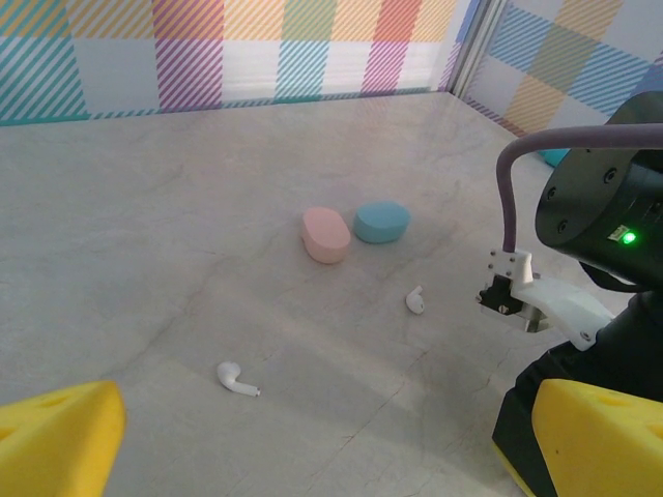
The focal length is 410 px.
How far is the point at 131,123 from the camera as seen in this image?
0.487 metres

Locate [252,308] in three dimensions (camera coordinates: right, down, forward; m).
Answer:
(-0.059, 0.047, 0.326)

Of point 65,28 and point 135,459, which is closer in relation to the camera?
point 135,459

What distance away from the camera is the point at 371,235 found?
40.5 centimetres

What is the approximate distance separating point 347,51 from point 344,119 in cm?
13.1

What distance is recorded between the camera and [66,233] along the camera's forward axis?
342mm

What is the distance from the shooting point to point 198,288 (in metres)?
0.329

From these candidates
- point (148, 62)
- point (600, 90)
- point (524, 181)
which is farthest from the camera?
point (600, 90)

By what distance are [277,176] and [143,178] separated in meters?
0.142

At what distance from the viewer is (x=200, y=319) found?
0.308m

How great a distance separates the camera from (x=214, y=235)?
37.7 centimetres

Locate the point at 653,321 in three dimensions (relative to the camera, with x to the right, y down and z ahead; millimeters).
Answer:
(158, 35, 194)

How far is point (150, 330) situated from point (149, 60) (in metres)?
0.370

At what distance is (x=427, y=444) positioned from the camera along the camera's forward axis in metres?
0.274

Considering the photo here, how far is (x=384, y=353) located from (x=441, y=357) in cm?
4.9

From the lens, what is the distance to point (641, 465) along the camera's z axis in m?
0.062

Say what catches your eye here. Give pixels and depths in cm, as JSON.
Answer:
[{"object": "pink case", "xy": [325, 234], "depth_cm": 37.3}, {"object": "blue case", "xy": [380, 222], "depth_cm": 40.4}]

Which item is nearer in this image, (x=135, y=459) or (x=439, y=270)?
(x=135, y=459)
